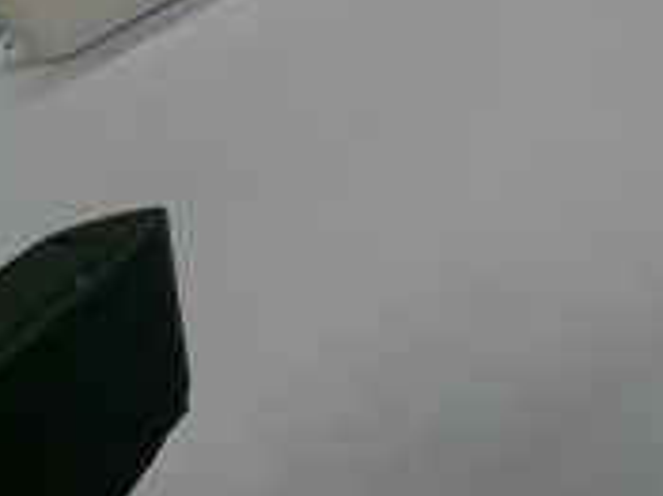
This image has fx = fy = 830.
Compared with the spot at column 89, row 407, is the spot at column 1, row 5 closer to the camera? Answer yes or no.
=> No.
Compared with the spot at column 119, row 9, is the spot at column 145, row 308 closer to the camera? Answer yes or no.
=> Yes.
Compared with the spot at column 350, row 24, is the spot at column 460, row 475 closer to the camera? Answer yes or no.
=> Yes.
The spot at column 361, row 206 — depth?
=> Its depth is about 20.9 centimeters.
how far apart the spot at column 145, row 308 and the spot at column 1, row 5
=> About 21.1 centimeters.
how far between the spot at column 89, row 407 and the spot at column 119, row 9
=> 22.3 centimeters or so.
